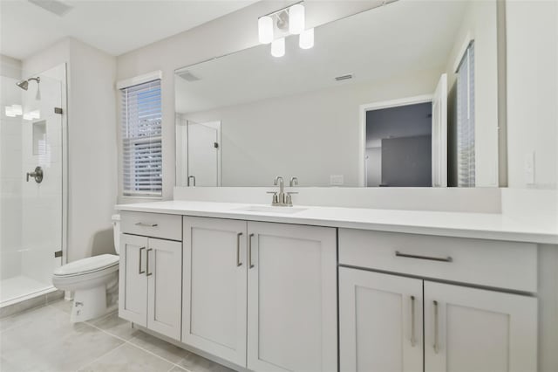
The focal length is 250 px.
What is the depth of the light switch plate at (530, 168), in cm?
100.2
